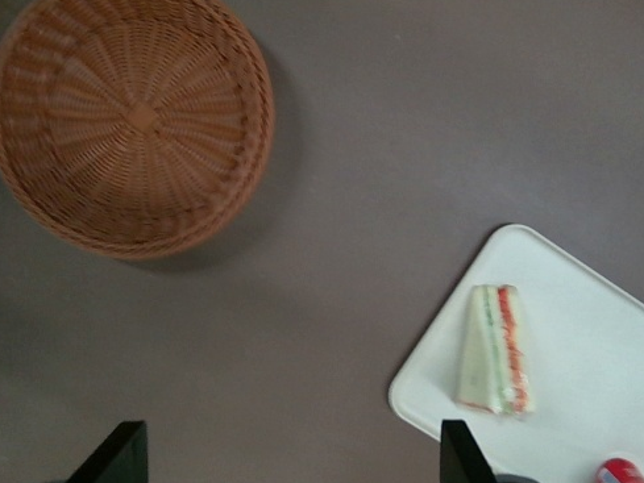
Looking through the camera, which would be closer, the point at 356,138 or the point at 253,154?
the point at 253,154

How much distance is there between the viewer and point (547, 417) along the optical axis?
0.589 metres

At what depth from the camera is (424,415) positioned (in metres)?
0.597

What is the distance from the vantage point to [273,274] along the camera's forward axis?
23.34 inches

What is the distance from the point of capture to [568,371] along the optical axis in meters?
0.582

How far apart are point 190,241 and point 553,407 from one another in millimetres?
455

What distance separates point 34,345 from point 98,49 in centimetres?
34.3

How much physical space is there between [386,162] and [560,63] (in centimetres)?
22.6

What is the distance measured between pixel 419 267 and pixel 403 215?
0.063 meters

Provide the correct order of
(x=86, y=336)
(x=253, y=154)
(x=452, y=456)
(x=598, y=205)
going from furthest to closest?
(x=86, y=336) > (x=598, y=205) > (x=253, y=154) > (x=452, y=456)

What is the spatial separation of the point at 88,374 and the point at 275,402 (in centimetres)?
21.8

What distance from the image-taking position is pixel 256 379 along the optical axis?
0.608 metres

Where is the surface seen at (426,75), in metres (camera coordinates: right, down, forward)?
(0.117, -0.186, 0.558)

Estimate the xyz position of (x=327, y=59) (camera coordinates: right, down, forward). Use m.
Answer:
(0.006, -0.203, 0.563)

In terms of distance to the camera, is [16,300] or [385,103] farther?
[16,300]

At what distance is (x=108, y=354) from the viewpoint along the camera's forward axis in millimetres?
615

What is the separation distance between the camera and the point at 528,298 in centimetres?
57.6

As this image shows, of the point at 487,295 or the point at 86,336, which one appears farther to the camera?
the point at 86,336

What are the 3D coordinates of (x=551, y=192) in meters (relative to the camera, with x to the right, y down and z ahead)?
(0.262, -0.056, 0.563)

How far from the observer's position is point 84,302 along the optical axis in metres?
0.610

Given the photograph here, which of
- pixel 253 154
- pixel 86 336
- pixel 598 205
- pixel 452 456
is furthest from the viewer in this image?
pixel 86 336

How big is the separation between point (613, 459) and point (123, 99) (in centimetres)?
69.8

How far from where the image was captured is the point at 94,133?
573mm
